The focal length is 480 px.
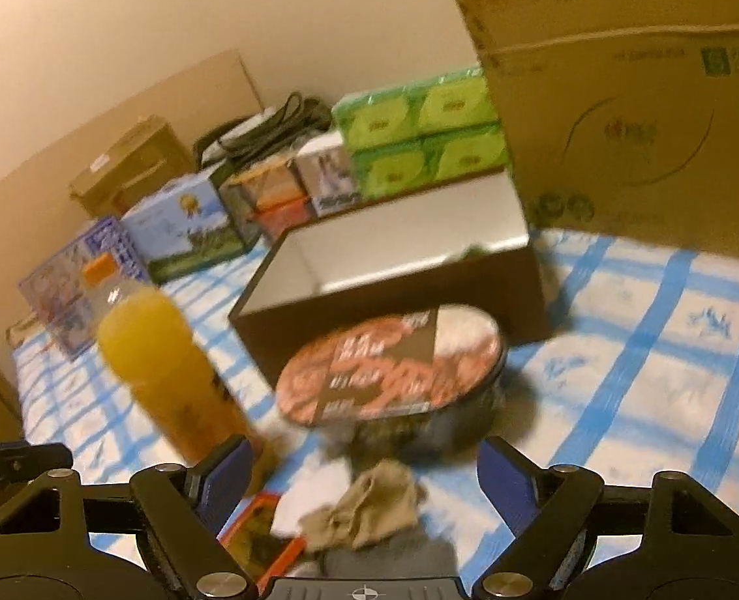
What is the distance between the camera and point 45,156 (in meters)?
1.47

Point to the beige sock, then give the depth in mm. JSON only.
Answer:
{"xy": [365, 512], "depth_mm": 363}

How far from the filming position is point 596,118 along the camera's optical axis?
501mm

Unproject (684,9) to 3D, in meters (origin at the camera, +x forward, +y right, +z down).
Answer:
(0.336, 0.303, -0.287)

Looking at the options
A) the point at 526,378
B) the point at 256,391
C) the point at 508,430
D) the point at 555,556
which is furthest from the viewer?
the point at 256,391

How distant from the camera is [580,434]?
376 millimetres

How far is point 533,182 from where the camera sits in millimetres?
642

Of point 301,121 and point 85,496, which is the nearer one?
point 85,496

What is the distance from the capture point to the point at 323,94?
168.3cm

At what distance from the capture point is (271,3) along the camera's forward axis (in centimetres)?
155.4

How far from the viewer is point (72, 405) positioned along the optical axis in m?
0.78

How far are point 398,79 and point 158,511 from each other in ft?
5.00

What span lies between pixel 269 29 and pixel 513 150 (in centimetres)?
143.7

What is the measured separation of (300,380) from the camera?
0.44m

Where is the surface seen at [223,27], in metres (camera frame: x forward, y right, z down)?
(1.822, -0.627, -1.198)

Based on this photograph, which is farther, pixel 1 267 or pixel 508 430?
pixel 1 267

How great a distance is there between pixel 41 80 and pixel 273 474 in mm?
1820

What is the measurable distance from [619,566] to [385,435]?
35.4 cm

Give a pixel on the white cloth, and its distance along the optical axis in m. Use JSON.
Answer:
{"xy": [290, 515], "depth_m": 0.391}
